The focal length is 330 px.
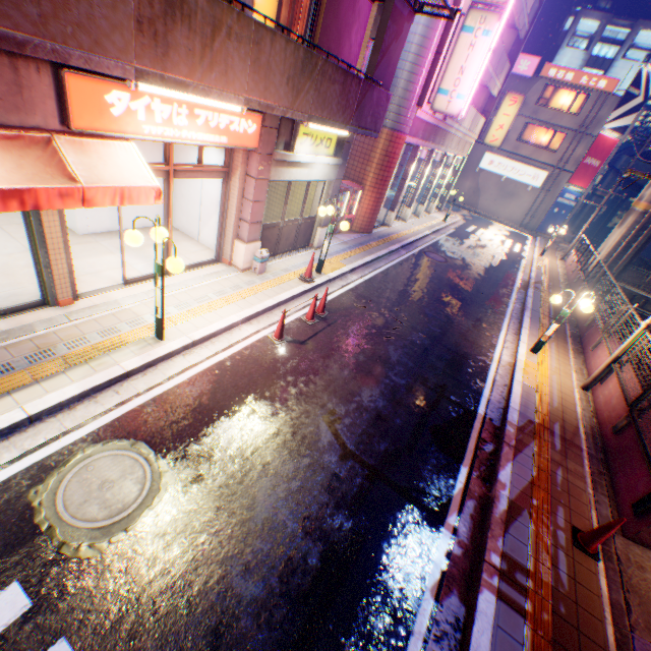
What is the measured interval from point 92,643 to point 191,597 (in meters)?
0.92

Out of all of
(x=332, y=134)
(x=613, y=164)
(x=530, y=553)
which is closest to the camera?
(x=530, y=553)

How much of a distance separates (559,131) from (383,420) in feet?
118

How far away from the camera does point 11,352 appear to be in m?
5.33

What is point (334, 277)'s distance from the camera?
11.2 meters

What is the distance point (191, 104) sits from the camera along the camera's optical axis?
6094 mm

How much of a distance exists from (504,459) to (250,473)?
4.89m

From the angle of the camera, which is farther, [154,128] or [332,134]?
[332,134]

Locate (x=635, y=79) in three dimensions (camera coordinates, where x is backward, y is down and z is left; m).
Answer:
(-26.42, -19.94, -25.14)

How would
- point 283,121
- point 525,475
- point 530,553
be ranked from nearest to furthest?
point 530,553
point 525,475
point 283,121

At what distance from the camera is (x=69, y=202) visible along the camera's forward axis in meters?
4.69

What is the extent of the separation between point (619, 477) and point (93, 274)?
12089 millimetres

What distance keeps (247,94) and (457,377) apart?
789 cm

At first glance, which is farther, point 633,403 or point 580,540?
point 633,403

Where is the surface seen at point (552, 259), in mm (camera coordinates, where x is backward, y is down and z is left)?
(-24250, -4888, -16937)

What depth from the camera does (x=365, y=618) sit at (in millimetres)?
3939

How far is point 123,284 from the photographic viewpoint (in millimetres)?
7586

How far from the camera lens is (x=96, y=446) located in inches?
185

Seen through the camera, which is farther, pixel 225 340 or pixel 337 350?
pixel 337 350

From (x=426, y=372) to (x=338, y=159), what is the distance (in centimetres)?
743

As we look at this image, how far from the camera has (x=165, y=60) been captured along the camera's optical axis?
4477mm

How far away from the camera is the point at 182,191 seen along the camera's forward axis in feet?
33.2

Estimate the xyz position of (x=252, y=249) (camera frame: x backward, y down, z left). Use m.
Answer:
(-9.53, -2.22, 2.13)
